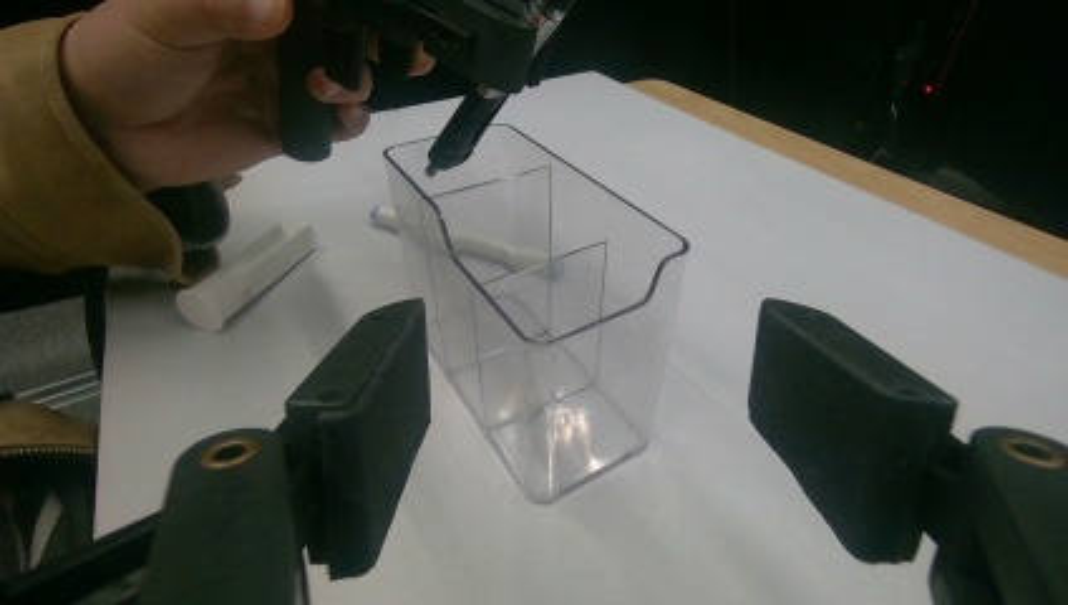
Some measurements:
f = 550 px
Could you tell me whether the white marker located at (210, 303) would fit into a gap 4 cm wide? Answer in JSON.
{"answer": true}
Taking depth into account, what's the distance between the tan sleeve located at (79, 220) and the white marker located at (210, 303) (cm)? Answer in JSON.
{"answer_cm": 6.5}
Need depth of the tan sleeve located at (79, 220) from the camera. Use cm. Answer in JSON.
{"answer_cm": 24.9}
Need the white marker located at (210, 303)'s length. Use cm. Answer in JSON.
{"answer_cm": 8.9}
